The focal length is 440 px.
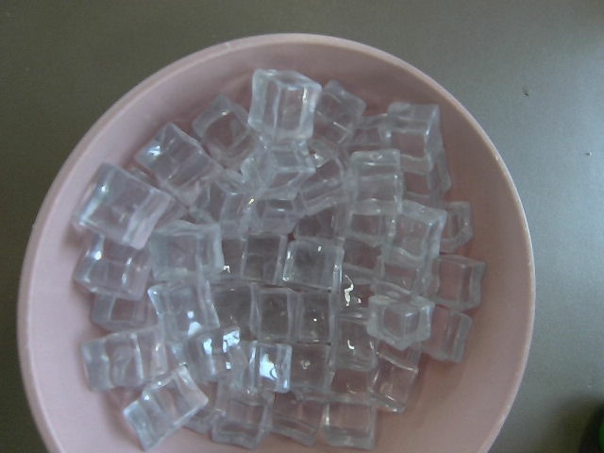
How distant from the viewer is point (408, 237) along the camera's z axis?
0.660 ft

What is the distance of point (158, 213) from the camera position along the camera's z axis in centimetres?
16.6

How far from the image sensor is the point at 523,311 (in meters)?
0.197

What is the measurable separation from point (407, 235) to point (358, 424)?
100 mm

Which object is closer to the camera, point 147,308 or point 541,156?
point 147,308

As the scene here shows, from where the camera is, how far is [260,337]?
0.206 meters

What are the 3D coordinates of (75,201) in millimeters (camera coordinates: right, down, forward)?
(-77, -8, 147)

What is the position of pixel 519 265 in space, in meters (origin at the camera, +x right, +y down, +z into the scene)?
(0.098, 0.018, 0.199)

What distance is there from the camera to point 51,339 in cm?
14.8

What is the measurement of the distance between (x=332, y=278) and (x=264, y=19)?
15.9 cm

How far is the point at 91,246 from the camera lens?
0.161 meters

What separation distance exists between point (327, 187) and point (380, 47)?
0.135 m

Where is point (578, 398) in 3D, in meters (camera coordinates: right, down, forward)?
(0.216, 0.136, 0.341)

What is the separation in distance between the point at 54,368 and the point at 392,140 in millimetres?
156

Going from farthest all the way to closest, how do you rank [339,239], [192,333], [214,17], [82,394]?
1. [214,17]
2. [339,239]
3. [192,333]
4. [82,394]

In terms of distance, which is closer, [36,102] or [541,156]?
[36,102]

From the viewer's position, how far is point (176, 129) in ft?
0.571

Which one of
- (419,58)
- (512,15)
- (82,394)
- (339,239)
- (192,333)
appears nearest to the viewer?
(82,394)

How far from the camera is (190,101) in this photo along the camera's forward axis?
17.0 centimetres

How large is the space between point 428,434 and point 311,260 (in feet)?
0.338

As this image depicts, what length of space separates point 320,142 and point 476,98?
0.562 feet

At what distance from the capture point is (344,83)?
0.188m

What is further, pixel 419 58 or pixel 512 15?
pixel 512 15
